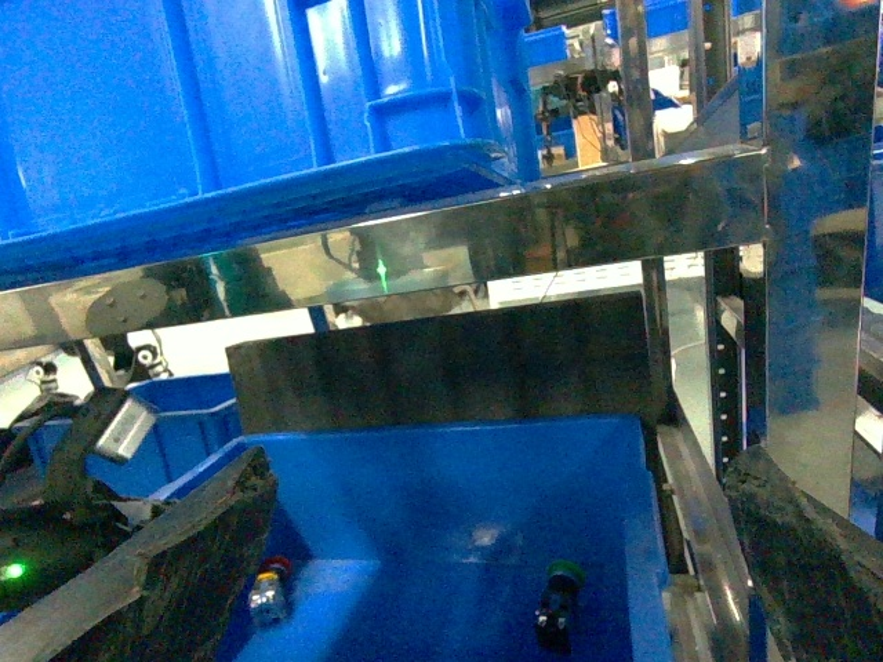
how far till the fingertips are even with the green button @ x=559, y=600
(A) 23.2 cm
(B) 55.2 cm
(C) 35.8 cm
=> (A) 23.2 cm
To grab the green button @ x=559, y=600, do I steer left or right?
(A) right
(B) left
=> (A) right
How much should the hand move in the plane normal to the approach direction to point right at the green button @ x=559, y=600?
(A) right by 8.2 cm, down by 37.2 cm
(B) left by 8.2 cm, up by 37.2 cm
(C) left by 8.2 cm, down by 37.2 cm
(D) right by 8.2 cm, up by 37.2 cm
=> (A) right by 8.2 cm, down by 37.2 cm
